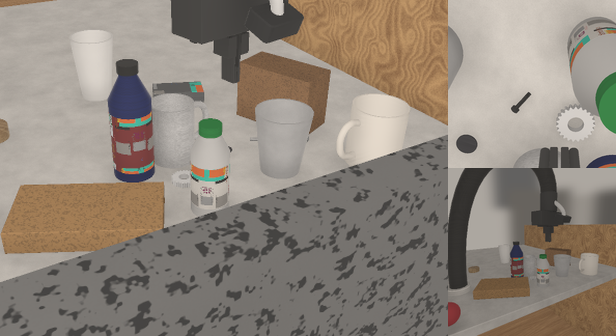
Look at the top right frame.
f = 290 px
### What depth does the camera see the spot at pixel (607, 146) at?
It's roughly 0.290 metres from the lens.

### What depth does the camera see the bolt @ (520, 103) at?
It's roughly 0.275 metres from the lens.

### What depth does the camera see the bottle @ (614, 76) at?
It's roughly 0.139 metres from the lens.

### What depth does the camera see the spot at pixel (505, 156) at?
It's roughly 0.303 metres from the lens.

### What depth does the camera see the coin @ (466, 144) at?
It's roughly 0.299 metres from the lens.

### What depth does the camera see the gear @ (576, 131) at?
It's roughly 0.279 metres from the lens.

